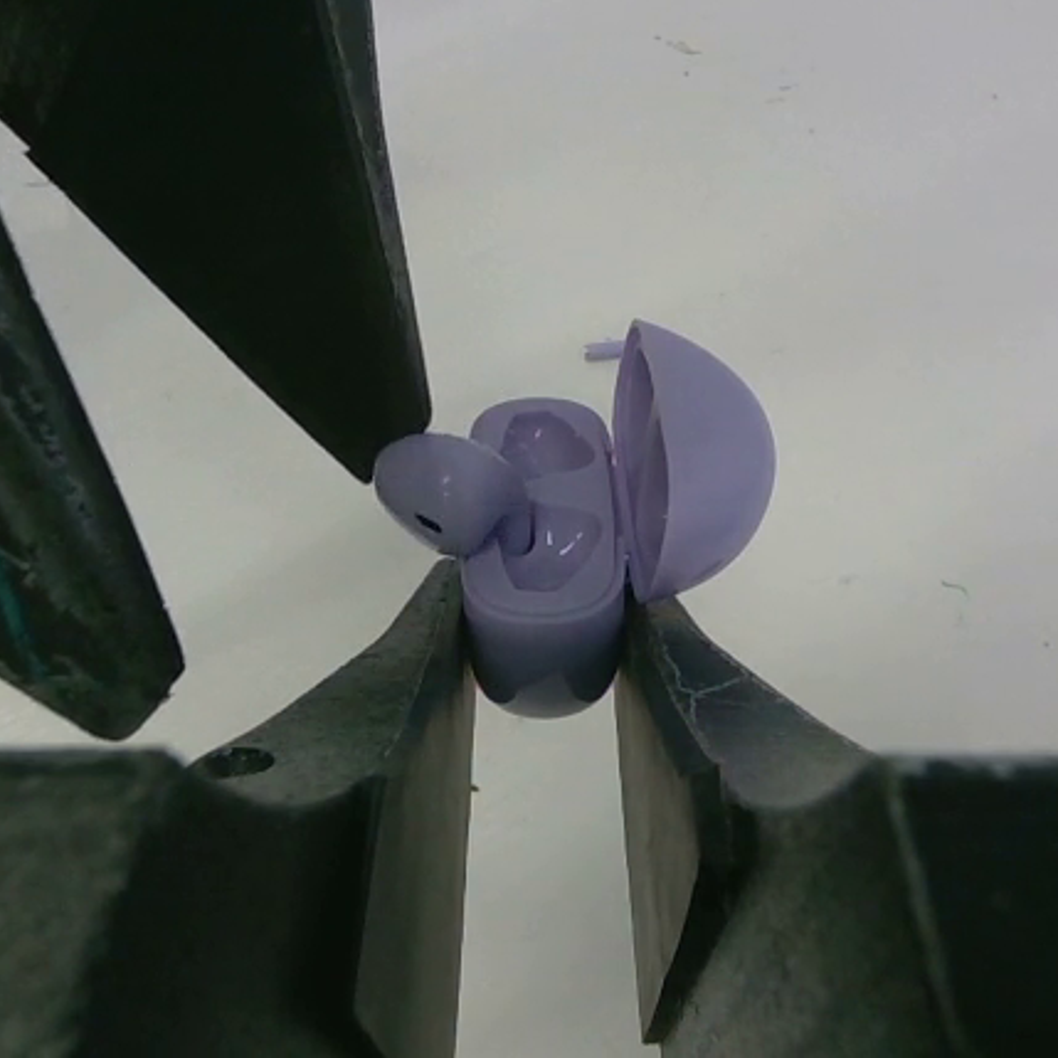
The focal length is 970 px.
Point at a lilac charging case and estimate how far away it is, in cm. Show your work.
Position in the image: (647, 504)
Opposite edges: (470, 629), (723, 367)
Apparent span = sqrt((723 - 470)^2 + (629 - 367)^2) = 364 px
Actual span: about 4.7 cm
Depth = focal length * actual span / apparent span = 970 * 4.7 / 364 = 12.5 cm
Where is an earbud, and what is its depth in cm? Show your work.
Position in the image: (450, 489)
Opposite edges: (378, 495), (529, 495)
Apparent span = 529 - 378 = 151 px
Actual span: about 1.9 cm
Depth = focal length * actual span / apparent span = 970 * 1.9 / 151 = 12.2 cm
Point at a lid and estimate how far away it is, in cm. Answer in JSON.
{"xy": [691, 430], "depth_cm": 11.6}
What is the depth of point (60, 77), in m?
0.110
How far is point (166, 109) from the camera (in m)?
0.107
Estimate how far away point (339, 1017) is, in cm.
6.3
